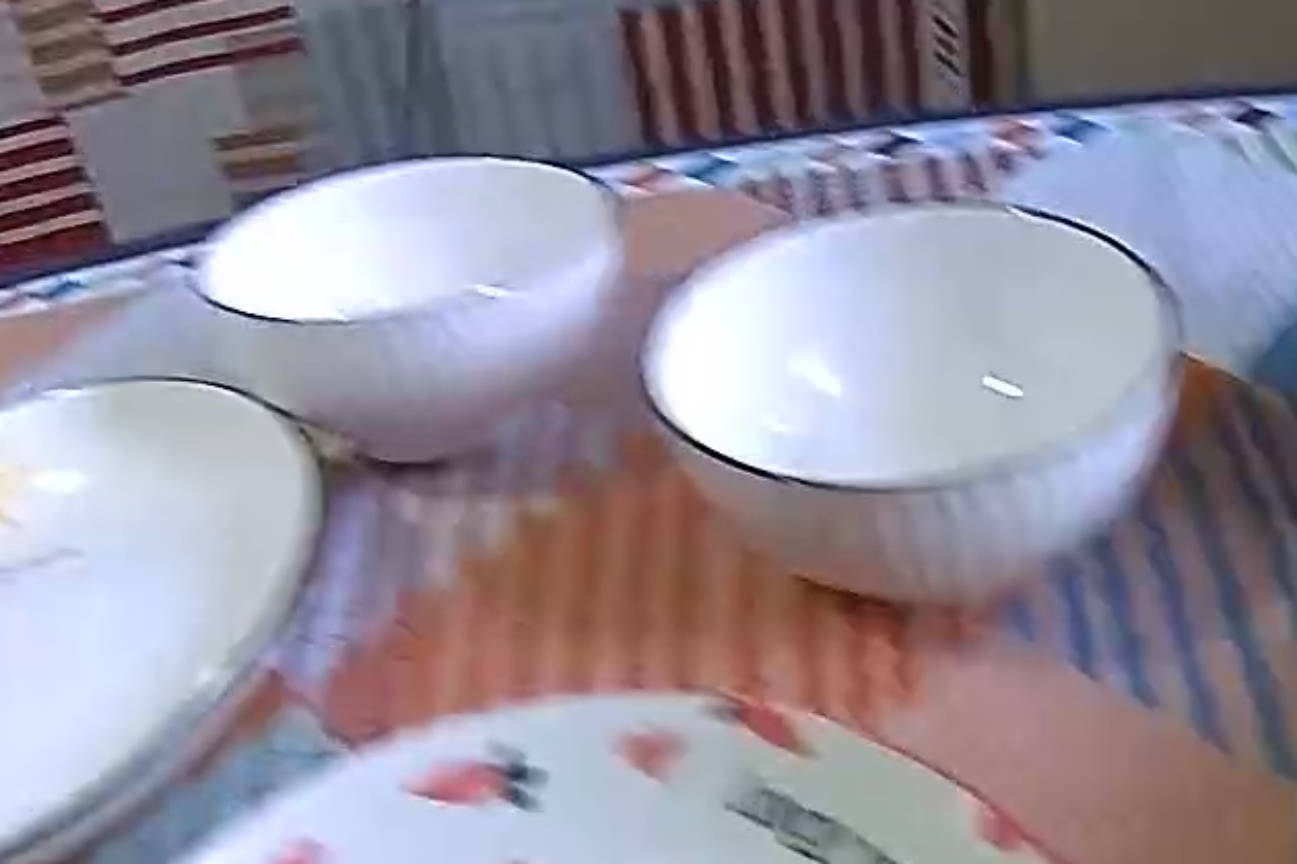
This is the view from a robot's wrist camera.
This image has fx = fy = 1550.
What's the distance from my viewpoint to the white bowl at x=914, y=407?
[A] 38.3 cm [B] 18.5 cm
[A]
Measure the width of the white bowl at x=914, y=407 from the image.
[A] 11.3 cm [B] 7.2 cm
[A]
